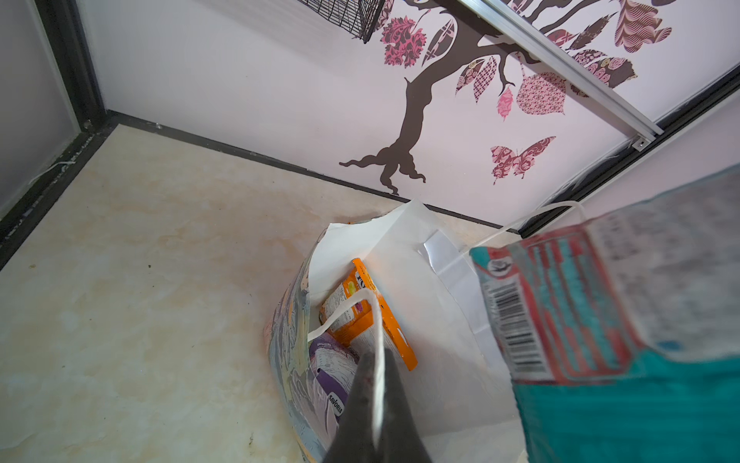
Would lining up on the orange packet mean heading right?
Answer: Nope.
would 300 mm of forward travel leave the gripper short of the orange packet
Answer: Nope.
